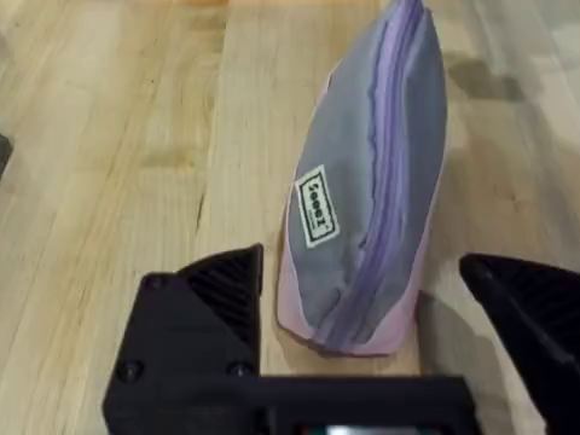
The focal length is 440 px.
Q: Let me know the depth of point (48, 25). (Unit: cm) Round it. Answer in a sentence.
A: The estimated depth of point (48, 25) from the camera is 37 centimetres.
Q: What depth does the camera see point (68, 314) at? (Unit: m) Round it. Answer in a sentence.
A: In camera coordinates, point (68, 314) has a depth of 0.24 metres.
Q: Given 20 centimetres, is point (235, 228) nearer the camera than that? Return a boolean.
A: False
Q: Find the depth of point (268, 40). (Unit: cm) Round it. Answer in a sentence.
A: Along the camera's viewing axis, point (268, 40) is 37 centimetres out.
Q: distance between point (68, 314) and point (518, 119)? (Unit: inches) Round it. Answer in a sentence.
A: The straight-line distance between point (68, 314) and point (518, 119) is 13 inches.
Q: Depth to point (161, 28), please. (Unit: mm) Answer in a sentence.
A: Point (161, 28) sits 374 millimetres from the camera.
